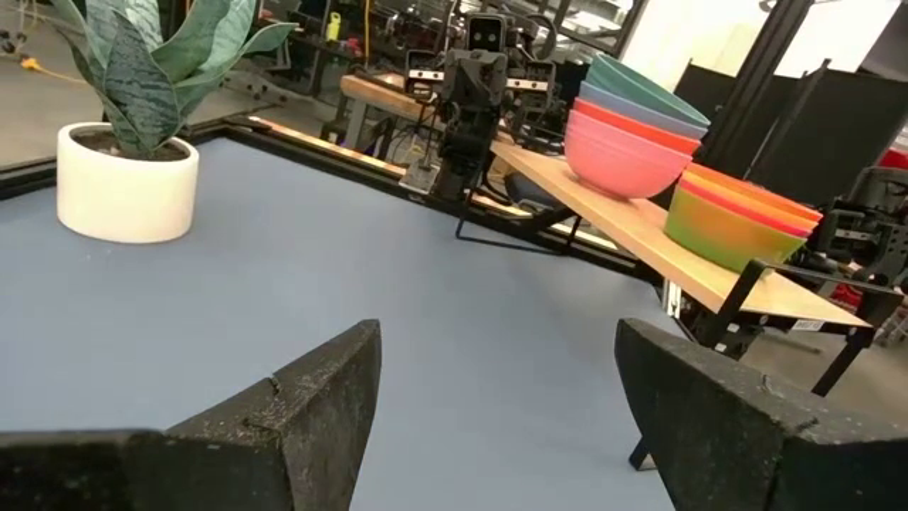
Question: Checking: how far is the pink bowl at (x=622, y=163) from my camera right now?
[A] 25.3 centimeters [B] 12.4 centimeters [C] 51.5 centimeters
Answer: C

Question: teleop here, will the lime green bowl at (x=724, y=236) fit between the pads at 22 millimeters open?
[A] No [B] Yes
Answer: A

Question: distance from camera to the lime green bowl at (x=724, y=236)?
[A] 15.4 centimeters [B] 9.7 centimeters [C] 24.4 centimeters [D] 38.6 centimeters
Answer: D

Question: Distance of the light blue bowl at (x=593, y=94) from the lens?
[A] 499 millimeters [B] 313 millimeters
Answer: A

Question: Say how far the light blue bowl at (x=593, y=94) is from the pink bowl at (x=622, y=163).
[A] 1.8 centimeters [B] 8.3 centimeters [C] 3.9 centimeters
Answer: B

